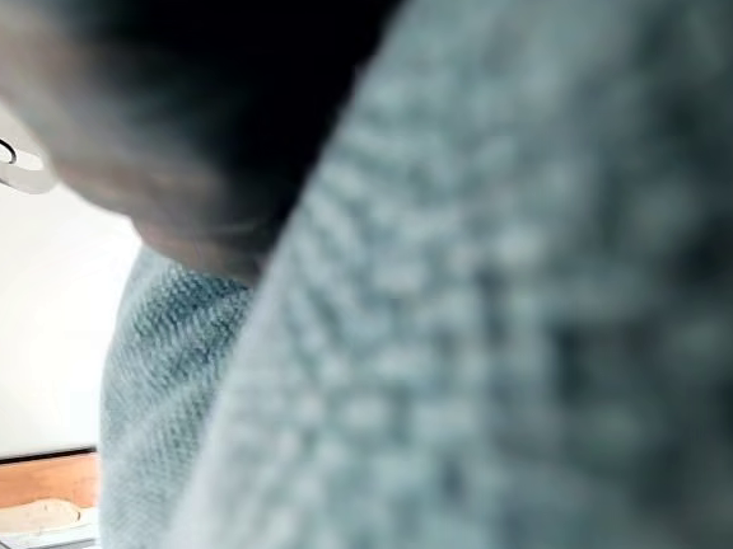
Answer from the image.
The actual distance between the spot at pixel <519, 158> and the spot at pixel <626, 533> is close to 3.8 cm.
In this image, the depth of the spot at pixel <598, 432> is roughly 4.3 cm.
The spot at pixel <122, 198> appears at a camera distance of 6.8 cm.
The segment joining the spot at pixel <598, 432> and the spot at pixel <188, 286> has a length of 7.7 cm.
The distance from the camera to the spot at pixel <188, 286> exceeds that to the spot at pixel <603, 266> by 4.2 cm.
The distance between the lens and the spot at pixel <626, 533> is 3.4 cm.
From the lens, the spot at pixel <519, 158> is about 4.8 cm away.
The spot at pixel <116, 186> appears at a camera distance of 6.5 cm.
